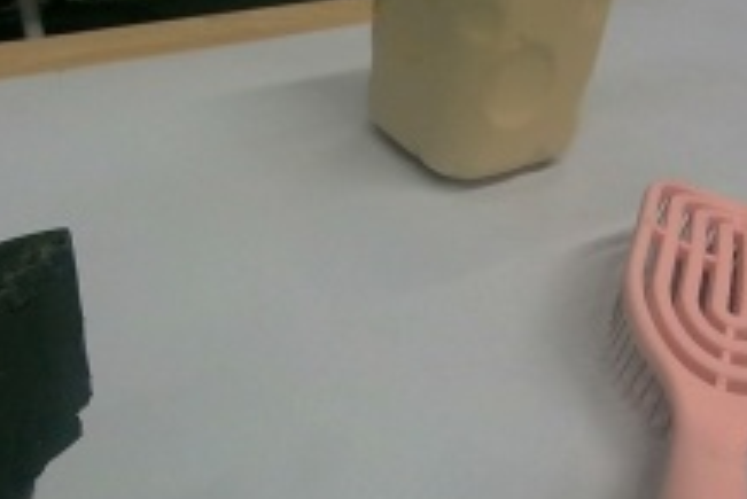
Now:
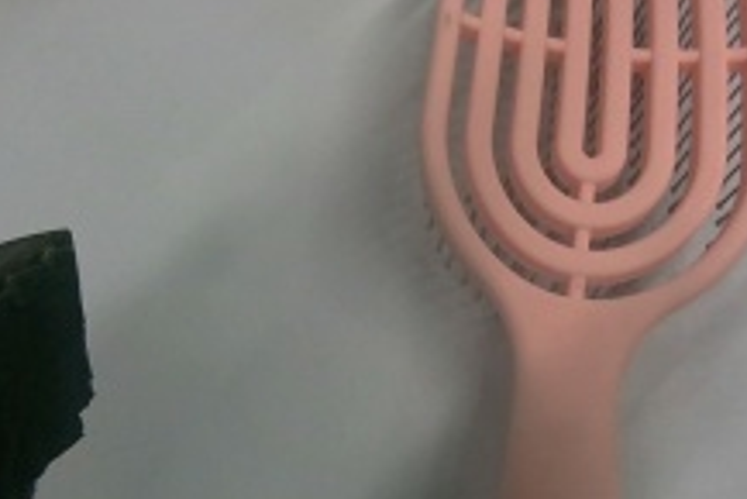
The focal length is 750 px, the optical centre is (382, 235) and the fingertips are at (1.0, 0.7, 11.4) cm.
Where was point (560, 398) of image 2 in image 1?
[709, 438]
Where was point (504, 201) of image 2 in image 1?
[677, 324]
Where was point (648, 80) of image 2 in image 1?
out of view
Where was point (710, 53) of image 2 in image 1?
out of view
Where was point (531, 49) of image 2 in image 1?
[695, 257]
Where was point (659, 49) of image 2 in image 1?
out of view
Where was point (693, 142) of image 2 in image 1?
out of view
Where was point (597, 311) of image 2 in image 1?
[734, 400]
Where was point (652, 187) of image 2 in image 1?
out of view
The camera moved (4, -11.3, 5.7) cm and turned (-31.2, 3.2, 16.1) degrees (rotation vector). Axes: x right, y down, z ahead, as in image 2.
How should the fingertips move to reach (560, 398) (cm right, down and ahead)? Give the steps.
Match in image 1: (709, 438)
Lens distortion: small
Without the rotation = (709, 438) rotated by (31.2, -3.2, -16.1) degrees = (656, -72)
Parallax in y = -72 - 398 = -470 px
Pixels from centre = -72 - 235 = -307 px
Depth = (focal length * move down - pixels from centre * move ahead) / parallax = (750 * (-11.3) - (-307) * 5.7) / (-470) = (-8475 - (-1749.9)) / (-470) = -6725.1 / (-470) = 14.3 cm
Right of the camera = (x - centre x) * depth / focal length = (560 - 382) * 14.3 / 750 = 3.4 cm
Down from the camera = (y - centre y) * depth / focal length = (398 - 235) * 14.3 / 750 = 3.1 cm
Offset = (right, down, depth) - fingertips = (3.4, 3.1, 14.3) - (1.0, 0.7, 11.4) = (2.4, 2.4, 2.9) cm
Between the fingers? no
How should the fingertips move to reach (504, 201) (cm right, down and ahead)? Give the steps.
Match in image 1: (677, 324)
Lens distortion: small
Without the rotation = (677, 324) rotated by (31.2, -3.2, -16.1) degrees = (614, -191)
Parallax in y = -191 - 201 = -392 px
Pixels from centre = -191 - 235 = -426 px
Depth = (focal length * move down - pixels from centre * move ahead) / parallax = (750 * (-11.3) - (-426) * 5.7) / (-392) = (-8475 - (-2428.2)) / (-392) = -6046.8 / (-392) = 15.4 cm
Right of the camera = (x - centre x) * depth / focal length = (504 - 382) * 15.4 / 750 = 2.5 cm
Down from the camera = (y - centre y) * depth / focal length = (201 - 235) * 15.4 / 750 = -0.7 cm
Offset = (right, down, depth) - fingertips = (2.5, -0.7, 15.4) - (1.0, 0.7, 11.4) = (1.5, -1.4, 4.0) cm
Between the fingers? no
